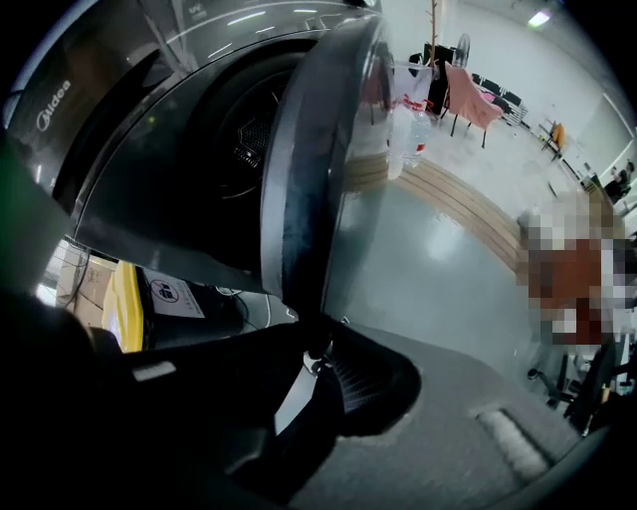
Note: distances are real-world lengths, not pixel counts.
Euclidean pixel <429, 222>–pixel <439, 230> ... 7 centimeters.
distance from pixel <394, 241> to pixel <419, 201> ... 35 centimeters.
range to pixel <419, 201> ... 78 centimeters.
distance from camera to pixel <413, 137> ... 78 centimeters.
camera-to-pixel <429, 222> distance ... 71 centimeters.
